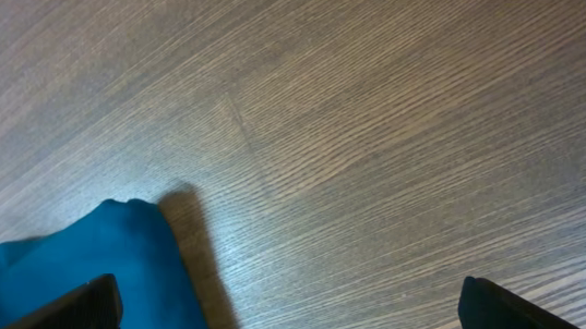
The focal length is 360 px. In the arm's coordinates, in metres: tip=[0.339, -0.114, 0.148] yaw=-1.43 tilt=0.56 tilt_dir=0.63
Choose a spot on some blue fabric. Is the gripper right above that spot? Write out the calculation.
Blue fabric: at (118, 242)
Going straight down, the gripper lands at: (363, 227)
Gap right in the picture ~ -0.189 m
Gap up in the picture ~ -0.018 m
Picture right, in the arm's axes = (cos(yaw), sin(yaw)) = (cos(-1.43), sin(-1.43)) = (0.140, -0.990)
Picture up, in the arm's axes = (-sin(yaw), cos(yaw)) = (0.990, 0.140)
Move = gap right * picture right + gap up * picture up = -0.189 * (0.140, -0.990) + (-0.018) * (0.990, 0.140) = (-0.044, 0.185) m
Target = tip + move = (0.339, -0.114) + (-0.044, 0.185) = (0.295, 0.071) m
Distance to move = sqrt((-0.044)**2 + 0.185**2) = 0.190 m
Lined up (within 0.02 m)? 0.190 >= 0.02, so no
